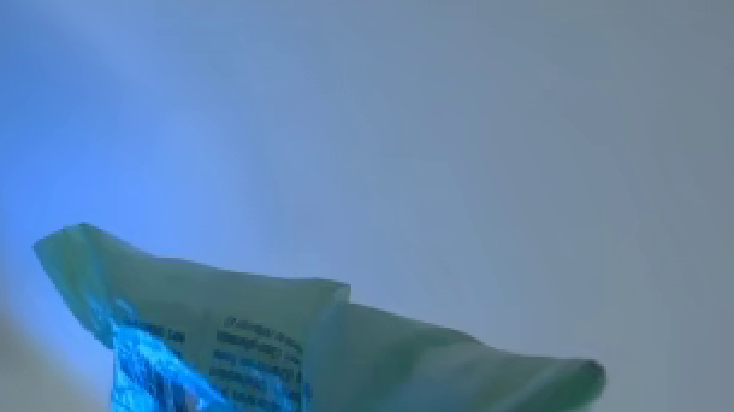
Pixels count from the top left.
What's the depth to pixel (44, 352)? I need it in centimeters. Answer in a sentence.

Pixel (44, 352) has a depth from the camera of 22.3 centimeters.

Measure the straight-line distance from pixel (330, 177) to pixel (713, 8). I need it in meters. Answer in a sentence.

Taking depth into account, pixel (330, 177) and pixel (713, 8) are 0.092 meters apart.

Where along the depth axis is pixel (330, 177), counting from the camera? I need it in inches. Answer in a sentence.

The depth of pixel (330, 177) is 7.4 inches.

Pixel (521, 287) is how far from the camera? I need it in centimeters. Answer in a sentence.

From the viewpoint of this photo, pixel (521, 287) is 19.3 centimeters away.

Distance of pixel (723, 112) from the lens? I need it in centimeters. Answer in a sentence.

In camera coordinates, pixel (723, 112) has a depth of 17.0 centimeters.

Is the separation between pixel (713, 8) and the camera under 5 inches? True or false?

false

